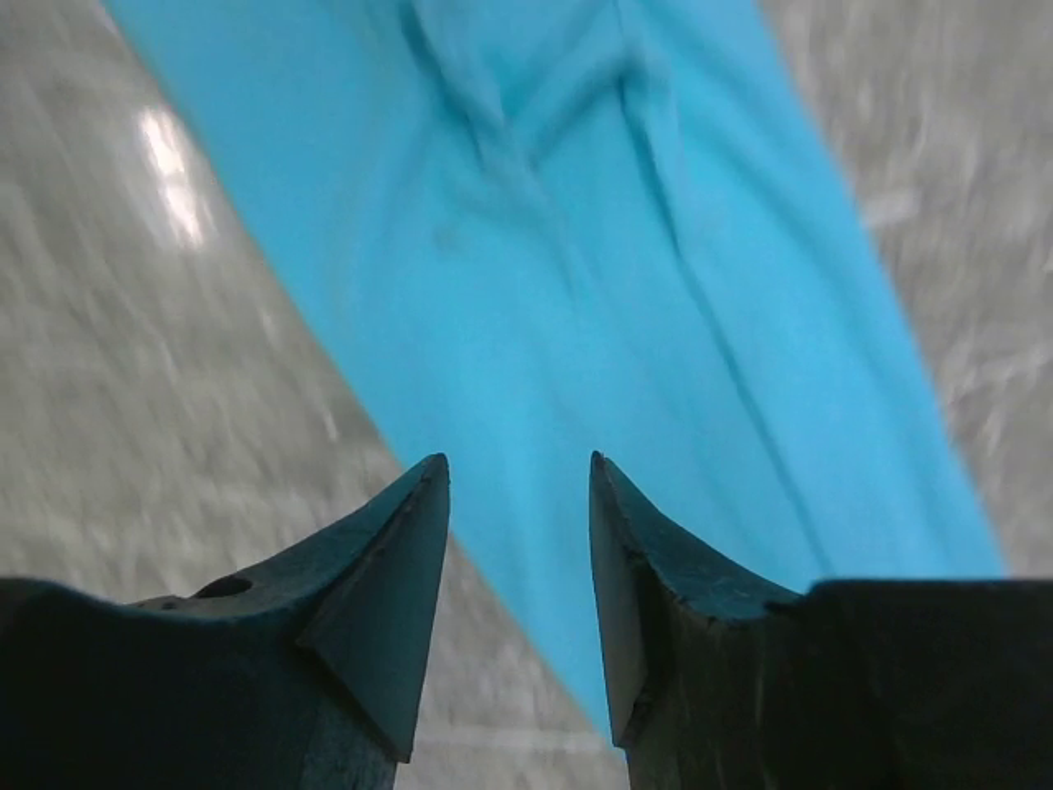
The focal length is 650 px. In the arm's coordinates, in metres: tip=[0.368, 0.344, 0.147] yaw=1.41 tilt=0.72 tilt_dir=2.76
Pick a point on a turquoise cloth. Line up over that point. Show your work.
Turquoise cloth: pixel (556, 223)
Spot straight below the gripper: (471, 380)
Gap right in the image ≈ 0.036 m
Gap up in the image ≈ 0.066 m
Image right, in the arm's axes = (cos(yaw), sin(yaw)) = (cos(1.41), sin(1.41)) = (0.160, 0.987)
Image up, in the arm's axes = (-sin(yaw), cos(yaw)) = (-0.987, 0.160)
Move = gap right × image right + gap up × image up = 0.036 × (0.160, 0.987) + 0.066 × (-0.987, 0.160) = (-0.059, 0.046) m
Goal = tip + move = (0.368, 0.344) + (-0.059, 0.046) = (0.309, 0.390) m
Distance to move = √((-0.059)² + 0.046²) = 0.075 m
Lined up already (within 0.02 m)? 0.075 ≥ 0.02, so no
